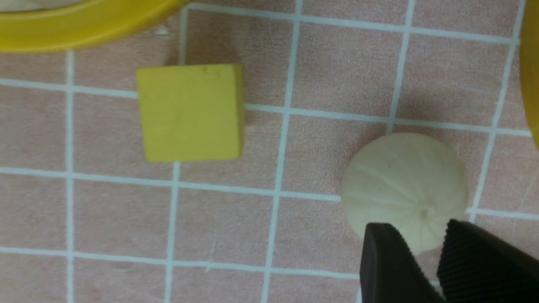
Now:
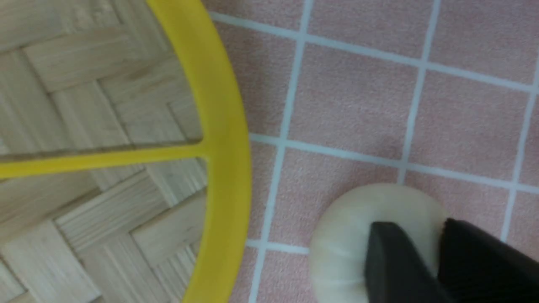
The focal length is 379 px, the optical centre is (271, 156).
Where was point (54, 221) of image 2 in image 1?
out of view
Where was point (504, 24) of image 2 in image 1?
out of view
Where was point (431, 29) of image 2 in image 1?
out of view
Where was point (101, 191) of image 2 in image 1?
out of view
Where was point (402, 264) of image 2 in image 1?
on the gripper
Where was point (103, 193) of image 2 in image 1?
out of view
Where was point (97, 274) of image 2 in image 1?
out of view
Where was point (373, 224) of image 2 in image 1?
on the gripper
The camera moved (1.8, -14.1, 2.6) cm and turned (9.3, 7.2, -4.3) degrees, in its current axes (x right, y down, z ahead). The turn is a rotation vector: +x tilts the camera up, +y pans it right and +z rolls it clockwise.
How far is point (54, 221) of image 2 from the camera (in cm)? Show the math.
Same point in image 1: out of view, so can't triangulate
Depth by eye ≈ 10.6 cm
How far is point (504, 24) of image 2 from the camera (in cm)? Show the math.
Same point in image 1: out of view, so can't triangulate
Depth by eye ≈ 14.4 cm
